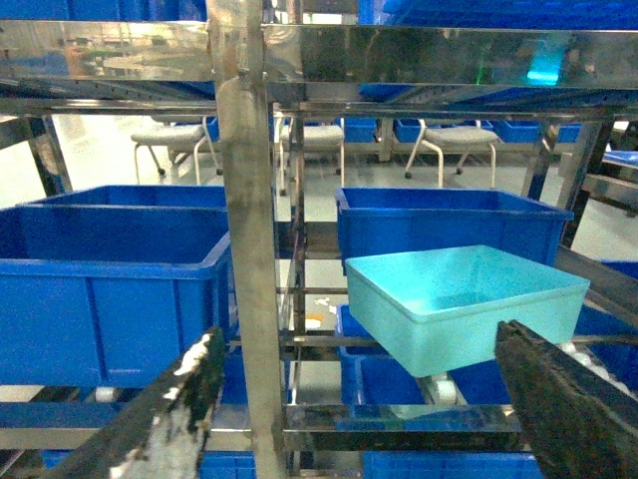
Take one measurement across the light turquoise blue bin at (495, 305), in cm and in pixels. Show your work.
Physical size ≈ 35.3 cm
Edges: (358, 320), (583, 297)
Size in pixels = √((583 − 358)² + (320 − 297)²) = 226 px
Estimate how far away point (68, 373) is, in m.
0.499
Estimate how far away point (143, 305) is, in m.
0.468
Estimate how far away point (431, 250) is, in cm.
78.2
